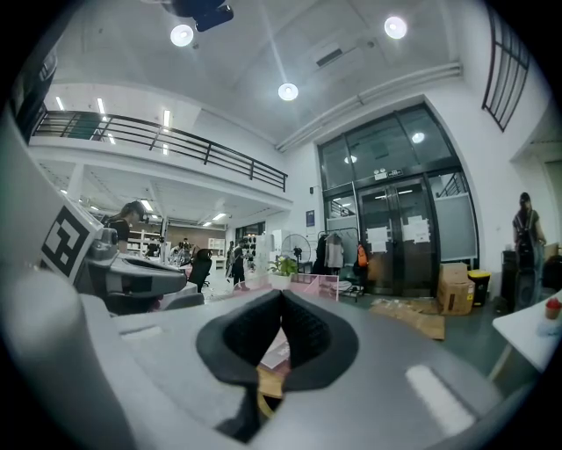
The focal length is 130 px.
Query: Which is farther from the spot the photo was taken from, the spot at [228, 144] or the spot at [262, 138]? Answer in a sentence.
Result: The spot at [262, 138] is more distant.
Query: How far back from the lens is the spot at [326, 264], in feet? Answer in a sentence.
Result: It's roughly 8.9 feet from the lens.
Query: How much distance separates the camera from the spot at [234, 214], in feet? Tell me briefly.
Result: Depth: 18.2 feet.
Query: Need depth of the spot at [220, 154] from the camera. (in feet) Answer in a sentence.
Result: The spot at [220, 154] sits about 9.7 feet away.
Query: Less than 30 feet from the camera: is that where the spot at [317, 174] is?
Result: Yes.
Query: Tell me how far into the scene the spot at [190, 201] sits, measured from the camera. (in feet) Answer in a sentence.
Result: That's 11.5 feet.
